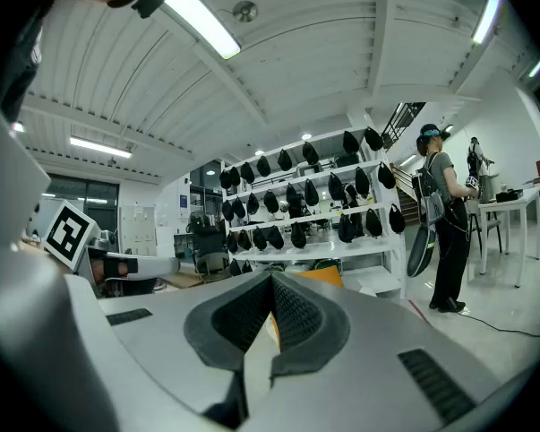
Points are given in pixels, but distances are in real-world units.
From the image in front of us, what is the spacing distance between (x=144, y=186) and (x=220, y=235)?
2.993 meters

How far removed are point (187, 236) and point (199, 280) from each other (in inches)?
100.13

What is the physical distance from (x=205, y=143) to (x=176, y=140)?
60.8 cm

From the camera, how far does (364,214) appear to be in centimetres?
301.6

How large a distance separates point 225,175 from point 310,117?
5.612 feet

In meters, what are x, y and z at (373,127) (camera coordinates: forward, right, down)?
(1.019, 1.068, -0.885)

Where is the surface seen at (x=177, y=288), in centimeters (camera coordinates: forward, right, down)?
(218.9, -176.7, 141.5)

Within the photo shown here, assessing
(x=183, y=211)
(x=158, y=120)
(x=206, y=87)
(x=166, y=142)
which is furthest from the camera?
(x=183, y=211)

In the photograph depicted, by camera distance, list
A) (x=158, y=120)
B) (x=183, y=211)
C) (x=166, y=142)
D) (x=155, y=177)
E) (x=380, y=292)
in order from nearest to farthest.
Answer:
(x=380, y=292)
(x=158, y=120)
(x=166, y=142)
(x=155, y=177)
(x=183, y=211)

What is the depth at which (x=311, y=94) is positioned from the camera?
1.602m

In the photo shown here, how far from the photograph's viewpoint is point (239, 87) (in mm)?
1266

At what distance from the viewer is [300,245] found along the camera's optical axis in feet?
4.356

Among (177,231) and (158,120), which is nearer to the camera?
(158,120)

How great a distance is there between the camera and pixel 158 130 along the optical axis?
5.853 ft

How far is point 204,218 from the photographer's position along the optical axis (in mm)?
5068

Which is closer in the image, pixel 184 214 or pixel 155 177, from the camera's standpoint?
pixel 155 177

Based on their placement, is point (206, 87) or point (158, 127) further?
point (158, 127)

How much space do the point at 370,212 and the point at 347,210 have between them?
20.7 centimetres

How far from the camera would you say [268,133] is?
89.41 inches

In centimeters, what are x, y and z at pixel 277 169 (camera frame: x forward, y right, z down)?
(207.4, 11.4, -73.1)

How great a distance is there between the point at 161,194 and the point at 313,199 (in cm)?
459.6

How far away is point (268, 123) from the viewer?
212.8cm

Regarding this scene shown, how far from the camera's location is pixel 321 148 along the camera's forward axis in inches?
56.61
